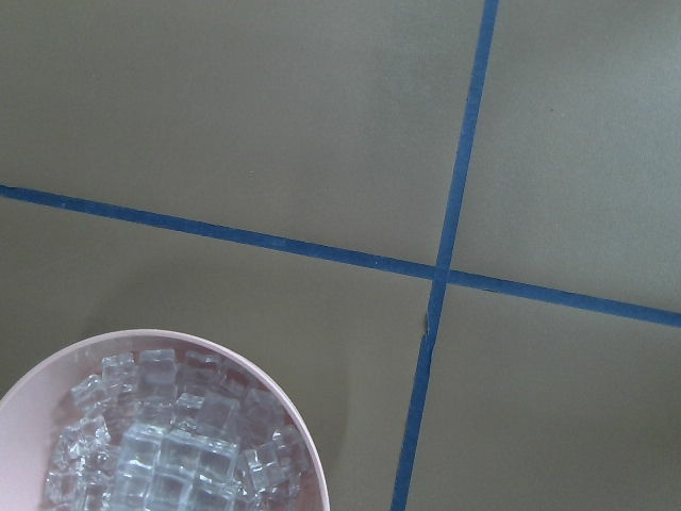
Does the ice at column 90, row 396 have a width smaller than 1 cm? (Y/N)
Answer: N
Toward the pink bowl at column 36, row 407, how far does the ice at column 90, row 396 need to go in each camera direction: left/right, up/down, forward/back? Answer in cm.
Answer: 2.4 cm to the left, 0.2 cm down and 1.7 cm back
